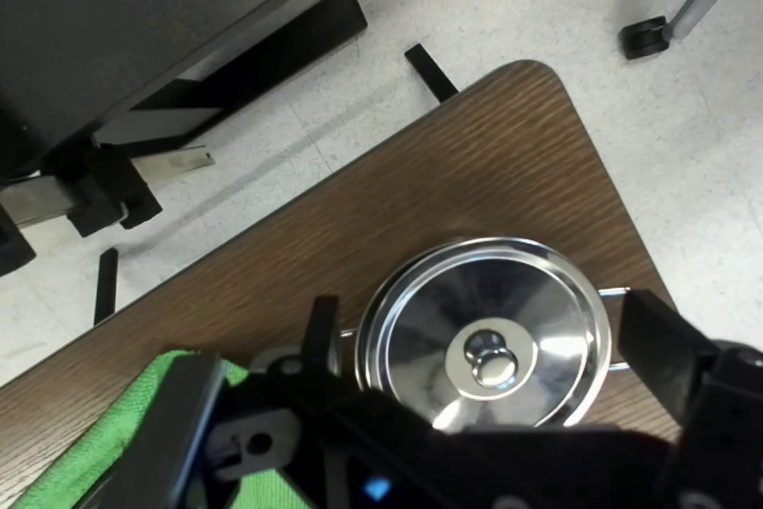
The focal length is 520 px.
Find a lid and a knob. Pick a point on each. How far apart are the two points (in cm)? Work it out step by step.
Lid: at (438, 305), depth ≈ 20.9 cm
Knob: at (494, 365), depth ≈ 20.8 cm
Offset in the image plane ≈ 3.3 cm
Depth offset = 20.9 − 20.8 = 0.1 cm
Total distance = √(offset in the image plane² + depth offset²) = √(3.3² + 0.1²) = 3.3 cm
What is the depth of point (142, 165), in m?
0.303
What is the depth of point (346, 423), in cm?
8.8
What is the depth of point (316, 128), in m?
0.908
